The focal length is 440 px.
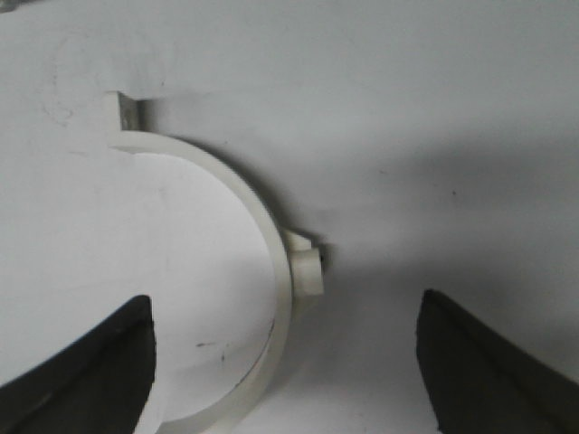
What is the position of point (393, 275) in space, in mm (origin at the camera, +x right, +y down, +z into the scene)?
(46, 29, 190)

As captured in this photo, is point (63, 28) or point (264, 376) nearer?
point (264, 376)

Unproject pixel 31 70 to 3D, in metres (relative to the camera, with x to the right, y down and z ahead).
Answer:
(-0.110, -0.059, 0.194)

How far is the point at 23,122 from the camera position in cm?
19.4

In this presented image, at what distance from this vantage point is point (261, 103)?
19.2cm

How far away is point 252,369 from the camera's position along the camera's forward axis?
18.5 centimetres

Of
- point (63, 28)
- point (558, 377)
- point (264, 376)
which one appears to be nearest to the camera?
point (558, 377)

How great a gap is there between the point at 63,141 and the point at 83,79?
2.8cm

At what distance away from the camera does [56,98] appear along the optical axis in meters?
0.194

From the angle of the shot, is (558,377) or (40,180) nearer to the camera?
(558,377)

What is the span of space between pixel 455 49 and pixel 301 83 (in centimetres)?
6.7

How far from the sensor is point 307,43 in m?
0.193

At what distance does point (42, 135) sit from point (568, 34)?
229mm

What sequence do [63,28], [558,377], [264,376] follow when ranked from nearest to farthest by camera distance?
1. [558,377]
2. [264,376]
3. [63,28]

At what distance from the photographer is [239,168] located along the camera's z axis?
192 millimetres

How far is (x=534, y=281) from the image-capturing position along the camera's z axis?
0.189 m

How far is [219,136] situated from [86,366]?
0.413 feet

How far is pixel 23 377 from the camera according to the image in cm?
7.8

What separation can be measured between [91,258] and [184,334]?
2.02 inches

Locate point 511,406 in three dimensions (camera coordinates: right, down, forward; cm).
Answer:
(3.6, 3.2, 7.1)

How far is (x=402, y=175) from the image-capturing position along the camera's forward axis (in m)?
0.190

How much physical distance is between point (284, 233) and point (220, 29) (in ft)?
0.304
